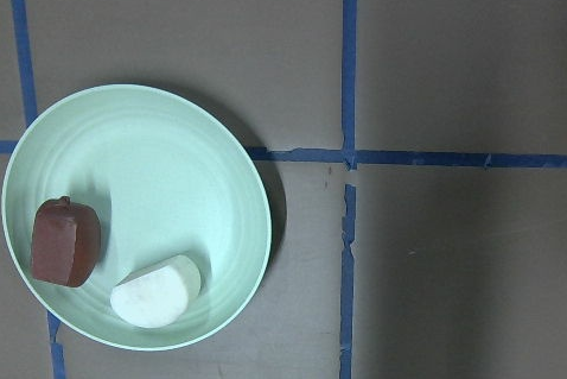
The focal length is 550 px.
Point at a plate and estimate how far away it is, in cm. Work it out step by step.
Pixel: (171, 185)
Opposite edges: (29, 128), (243, 307)
Apparent size = √((243 − 29)² + (307 − 128)²) = 279 px
True size ≈ 19.8 cm
Distance from the camera = focal length × true size ÷ apparent size = 550 × 19.8 ÷ 279 = 39.0 cm
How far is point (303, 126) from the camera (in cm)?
41.5
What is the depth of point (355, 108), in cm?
41.2
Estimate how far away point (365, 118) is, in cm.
41.3
